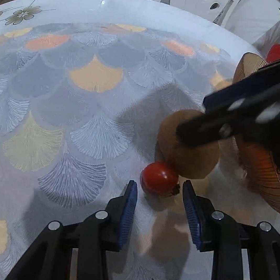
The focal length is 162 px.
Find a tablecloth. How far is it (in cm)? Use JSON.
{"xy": [54, 109], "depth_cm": 11.7}
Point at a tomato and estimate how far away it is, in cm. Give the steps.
Location: (158, 178)
Edge pixels: (140, 179), (178, 179)
Size in the image = 178 - 140 = 38 px
Actual size ≈ 3.0 cm
Depth = focal length * actual size / size in the image = 162 * 3.0 / 38 = 12.8 cm
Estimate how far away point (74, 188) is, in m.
0.108
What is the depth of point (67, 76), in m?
0.129
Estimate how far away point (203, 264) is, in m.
0.130
